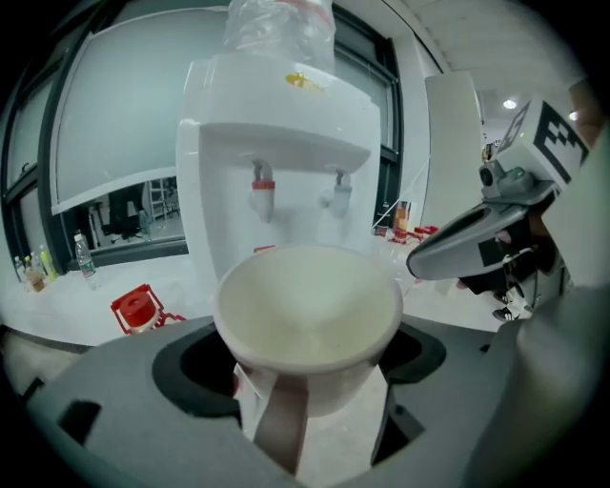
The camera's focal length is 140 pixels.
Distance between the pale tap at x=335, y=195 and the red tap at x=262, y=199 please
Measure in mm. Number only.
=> 99
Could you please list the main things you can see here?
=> There is a pale cup, a white water dispenser with two taps, some bottles, a few red items, windows and another gripper.
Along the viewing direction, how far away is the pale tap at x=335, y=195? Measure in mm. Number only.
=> 188
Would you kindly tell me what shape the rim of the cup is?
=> Round
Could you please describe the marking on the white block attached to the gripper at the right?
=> It has a blocky black-and-white square pattern, like a printed marker.
